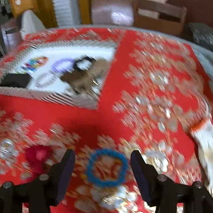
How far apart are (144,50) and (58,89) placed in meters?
0.303

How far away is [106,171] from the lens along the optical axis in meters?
0.174

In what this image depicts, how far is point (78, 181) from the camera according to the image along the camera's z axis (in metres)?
0.165

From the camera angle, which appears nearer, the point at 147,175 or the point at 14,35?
the point at 147,175

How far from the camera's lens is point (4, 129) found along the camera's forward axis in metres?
0.221

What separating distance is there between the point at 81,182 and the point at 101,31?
572 millimetres

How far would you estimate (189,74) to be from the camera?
1.043ft

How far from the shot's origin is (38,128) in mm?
222

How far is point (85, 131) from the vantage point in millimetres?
218

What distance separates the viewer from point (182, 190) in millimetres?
59

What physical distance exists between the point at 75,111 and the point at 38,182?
0.615 ft

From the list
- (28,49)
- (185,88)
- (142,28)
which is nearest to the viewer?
(185,88)

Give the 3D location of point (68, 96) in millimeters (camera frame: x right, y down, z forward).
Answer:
(-69, -18, 225)

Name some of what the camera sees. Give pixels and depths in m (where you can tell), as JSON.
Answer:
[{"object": "tabletop", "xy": [149, 85], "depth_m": 0.285}, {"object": "round bracelet", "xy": [106, 168]}, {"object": "small crumpled red pouch", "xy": [37, 153], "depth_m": 0.174}]

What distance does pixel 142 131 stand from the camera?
0.703 feet

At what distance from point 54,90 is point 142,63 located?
247 millimetres

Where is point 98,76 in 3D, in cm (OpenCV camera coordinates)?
(-1.7, -6.1, 26.2)

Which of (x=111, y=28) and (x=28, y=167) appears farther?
(x=111, y=28)
